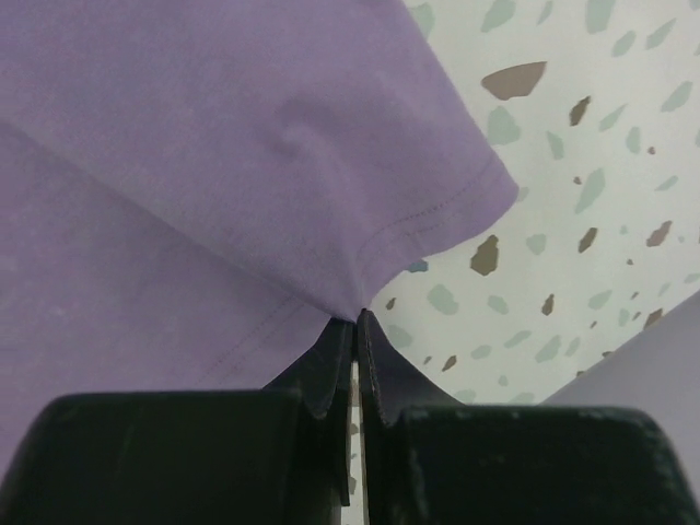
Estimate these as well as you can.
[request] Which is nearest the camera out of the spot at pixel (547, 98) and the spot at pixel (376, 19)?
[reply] The spot at pixel (376, 19).
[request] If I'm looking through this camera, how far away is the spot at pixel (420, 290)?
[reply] Roughly 0.191m.
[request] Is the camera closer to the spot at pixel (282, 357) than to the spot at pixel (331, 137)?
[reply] Nope.
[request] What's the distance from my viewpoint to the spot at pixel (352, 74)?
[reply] Roughly 0.139m.
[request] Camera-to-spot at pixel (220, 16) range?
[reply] Roughly 0.121m.
